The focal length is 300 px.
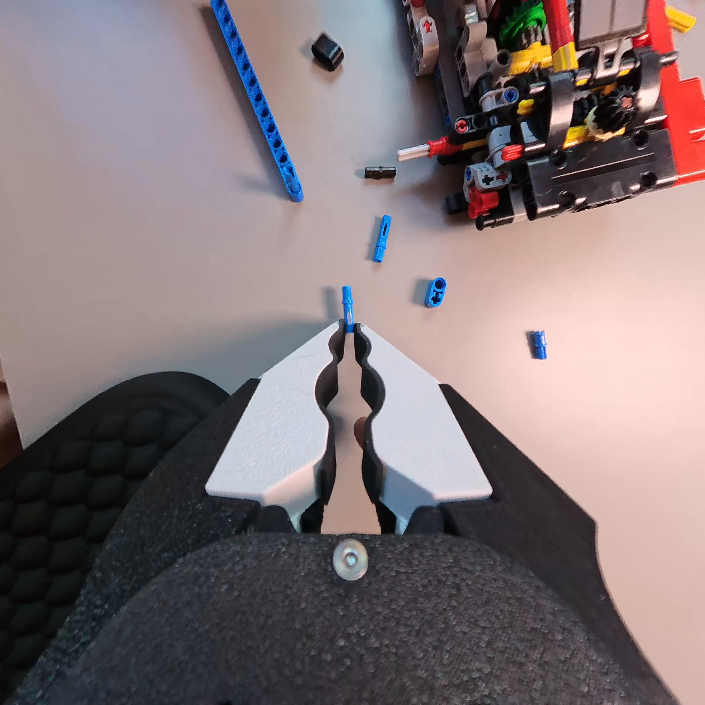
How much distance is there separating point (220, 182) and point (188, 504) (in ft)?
0.517

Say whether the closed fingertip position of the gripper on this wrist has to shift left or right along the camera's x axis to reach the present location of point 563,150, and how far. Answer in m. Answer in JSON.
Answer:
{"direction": "right", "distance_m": 0.082}

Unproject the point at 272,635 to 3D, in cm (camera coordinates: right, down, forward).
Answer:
(-1.1, 4.0, 4.2)

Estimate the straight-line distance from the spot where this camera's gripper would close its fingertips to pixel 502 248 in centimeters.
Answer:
9.4

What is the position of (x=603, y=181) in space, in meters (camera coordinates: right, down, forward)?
(0.098, -0.067, 0.115)

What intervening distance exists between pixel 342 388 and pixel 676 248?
7.98 inches

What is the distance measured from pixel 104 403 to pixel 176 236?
0.090 meters

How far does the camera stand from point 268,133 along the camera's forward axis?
147 mm

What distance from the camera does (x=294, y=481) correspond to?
0.066 m

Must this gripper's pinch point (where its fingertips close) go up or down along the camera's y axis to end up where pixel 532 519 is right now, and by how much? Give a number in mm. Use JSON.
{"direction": "down", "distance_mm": 48}

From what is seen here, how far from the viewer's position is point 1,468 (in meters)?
0.140

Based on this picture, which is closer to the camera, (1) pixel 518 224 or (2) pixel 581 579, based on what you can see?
(2) pixel 581 579

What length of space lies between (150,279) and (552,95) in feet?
0.633

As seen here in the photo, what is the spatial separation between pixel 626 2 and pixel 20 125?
0.266 meters

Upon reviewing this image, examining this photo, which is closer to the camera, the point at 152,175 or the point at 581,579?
the point at 581,579

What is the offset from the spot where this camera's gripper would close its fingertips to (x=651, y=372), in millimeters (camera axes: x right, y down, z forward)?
(168, 26, 14)

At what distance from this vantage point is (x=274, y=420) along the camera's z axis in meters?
0.081

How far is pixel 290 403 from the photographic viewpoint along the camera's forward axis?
0.086m

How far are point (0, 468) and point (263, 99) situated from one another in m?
0.218

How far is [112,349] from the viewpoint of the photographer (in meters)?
0.156

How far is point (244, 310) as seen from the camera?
158 mm

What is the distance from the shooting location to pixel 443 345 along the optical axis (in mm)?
163

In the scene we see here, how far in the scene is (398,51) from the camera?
0.515ft

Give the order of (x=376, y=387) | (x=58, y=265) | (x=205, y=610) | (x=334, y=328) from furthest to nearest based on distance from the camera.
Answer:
(x=58, y=265) > (x=334, y=328) > (x=376, y=387) > (x=205, y=610)

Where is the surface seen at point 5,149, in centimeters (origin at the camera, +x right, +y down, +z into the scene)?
(-17.7, -10.3, 15.1)

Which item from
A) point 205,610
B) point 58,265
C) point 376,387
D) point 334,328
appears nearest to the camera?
point 205,610

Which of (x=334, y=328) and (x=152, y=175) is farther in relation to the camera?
(x=152, y=175)
